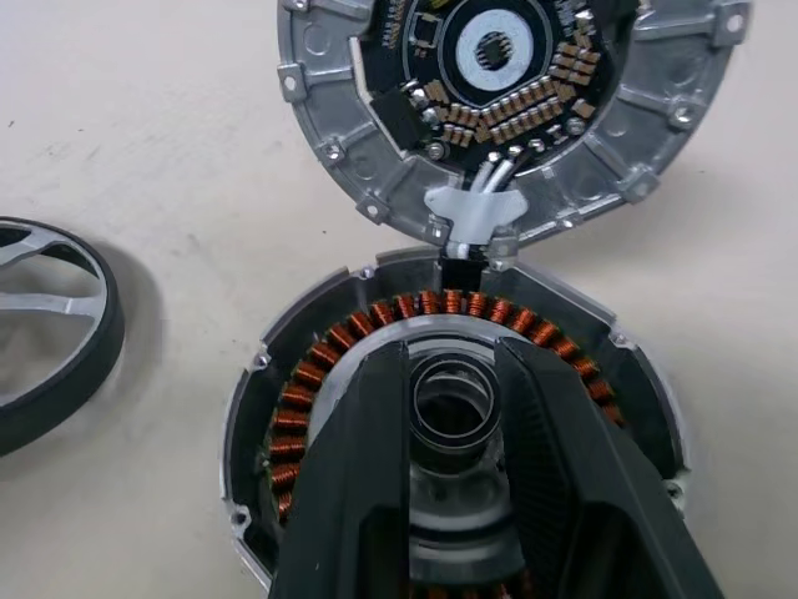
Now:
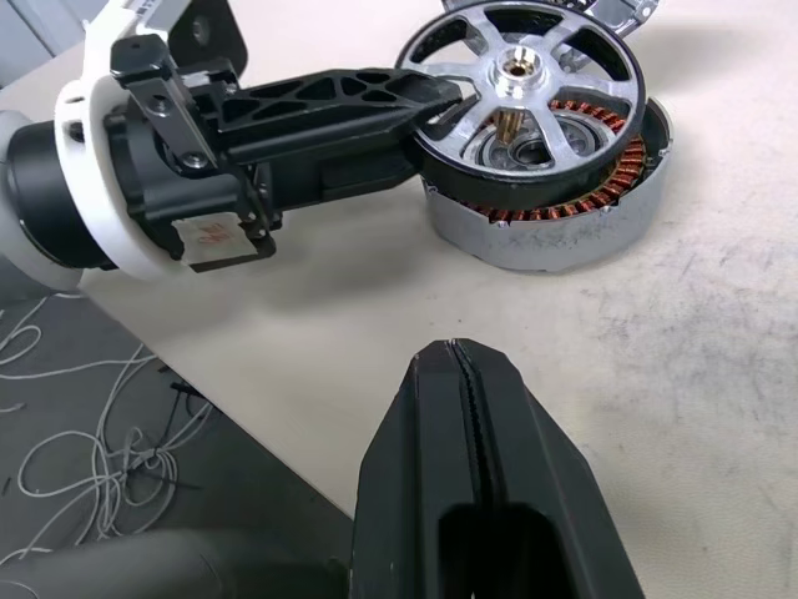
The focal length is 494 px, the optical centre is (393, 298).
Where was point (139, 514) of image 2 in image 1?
out of view
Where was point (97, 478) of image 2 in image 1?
out of view
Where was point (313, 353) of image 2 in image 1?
out of view
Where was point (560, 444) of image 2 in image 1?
on the gripper
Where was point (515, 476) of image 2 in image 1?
on the gripper
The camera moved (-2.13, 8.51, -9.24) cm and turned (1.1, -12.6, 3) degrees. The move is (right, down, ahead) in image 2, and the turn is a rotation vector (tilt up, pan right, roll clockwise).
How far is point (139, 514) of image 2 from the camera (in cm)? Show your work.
Match in image 1: out of view, so can't triangulate
Depth ~ 98.6 cm
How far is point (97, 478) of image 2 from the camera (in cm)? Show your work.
Match in image 1: out of view, so can't triangulate
Depth ~ 106.1 cm
